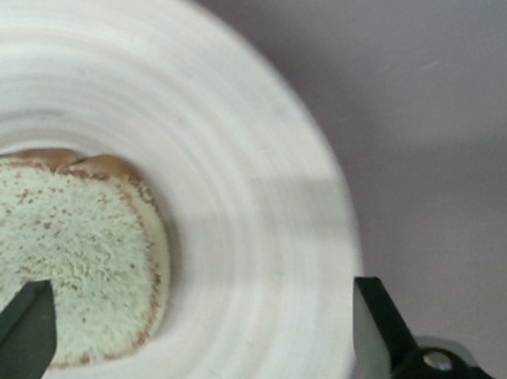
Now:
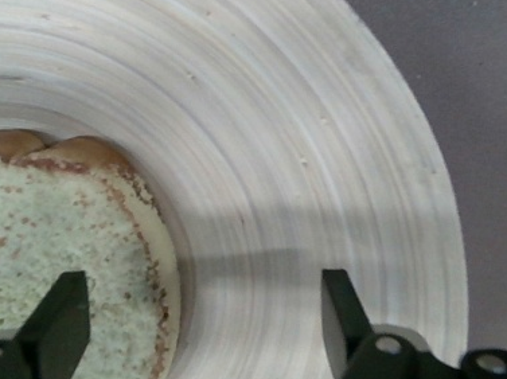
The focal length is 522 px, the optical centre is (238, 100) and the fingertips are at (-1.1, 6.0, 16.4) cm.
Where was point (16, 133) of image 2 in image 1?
[59, 151]
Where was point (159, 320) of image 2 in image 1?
[153, 284]
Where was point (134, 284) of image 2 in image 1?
[136, 258]
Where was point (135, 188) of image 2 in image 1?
[139, 192]
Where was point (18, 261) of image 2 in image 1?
[57, 239]
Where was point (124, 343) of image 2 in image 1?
[129, 299]
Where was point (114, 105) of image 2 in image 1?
[127, 133]
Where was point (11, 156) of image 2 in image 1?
[56, 167]
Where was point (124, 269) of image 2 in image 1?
[130, 247]
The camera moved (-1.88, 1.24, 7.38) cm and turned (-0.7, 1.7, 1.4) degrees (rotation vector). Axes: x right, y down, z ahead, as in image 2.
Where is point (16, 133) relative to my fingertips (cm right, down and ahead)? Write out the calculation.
Match in image 1: (59, 151)
Lens distortion: small
Corrected for the turn = (59, 151) rotated by (0.7, -1.7, -1.4) degrees = (43, 150)
Shift in x = 43 − 16 = 27 px
Pixels from centre = 43 − 238 = -195 px
Depth = (focal length × move right − pixels from centre × move ahead) / shift = (522 × (-1.88) − (-195) × 7.38) / 27 = (-981.36 − (-1439.1)) / 27 = 457.74 / 27 = 17.0 cm
Right of the camera = (x − centre x) × depth / focal length = (16 − 238) × 17.0 / 522 = -7.2 cm
Down from the camera = (y − centre y) × depth / focal length = (133 − 100) × 17.0 / 522 = 1.1 cm
Offset = (right, down, depth) − fingertips = (-7.2, 1.1, 17.0) − (-1.1, 6.0, 16.4) = (-6.1, -4.9, 0.6) cm
Between the fingers? no
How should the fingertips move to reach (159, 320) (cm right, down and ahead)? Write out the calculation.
Match in image 1: (153, 284)
Lens distortion: small
Corrected for the turn = (153, 284) rotated by (0.7, -1.7, -1.4) degrees = (142, 280)
Shift in y = 280 − 320 = -40 px
Pixels from centre = 280 − 100 = 180 px
Depth = (focal length × move down − pixels from centre × move ahead) / shift = (522 × 1.24 − 180 × 7.38) / (-40) = (647.28 − 1328.4) / (-40) = -681.12 / (-40) = 17.0 cm
Right of the camera = (x − centre x) × depth / focal length = (159 − 238) × 17.0 / 522 = -2.6 cm
Down from the camera = (y − centre y) × depth / focal length = (320 − 100) × 17.0 / 522 = 7.2 cm
Offset = (right, down, depth) − fingertips = (-2.6, 7.2, 17.0) − (-1.1, 6.0, 16.4) = (-1.5, 1.2, 0.6) cm
Between the fingers? maybe
